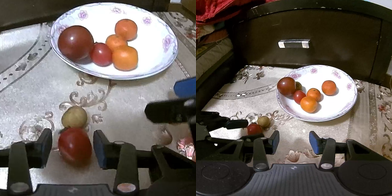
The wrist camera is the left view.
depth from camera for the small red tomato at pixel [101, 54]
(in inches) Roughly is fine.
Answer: 9 in.
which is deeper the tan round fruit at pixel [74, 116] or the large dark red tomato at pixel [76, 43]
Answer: The large dark red tomato.
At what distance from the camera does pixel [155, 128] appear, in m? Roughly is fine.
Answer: 0.19 m.
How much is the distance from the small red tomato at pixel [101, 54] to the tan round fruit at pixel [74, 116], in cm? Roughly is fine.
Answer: 9 cm.
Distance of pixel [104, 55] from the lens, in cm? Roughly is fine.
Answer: 22 cm.
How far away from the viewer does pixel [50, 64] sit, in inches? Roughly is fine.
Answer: 9 in.
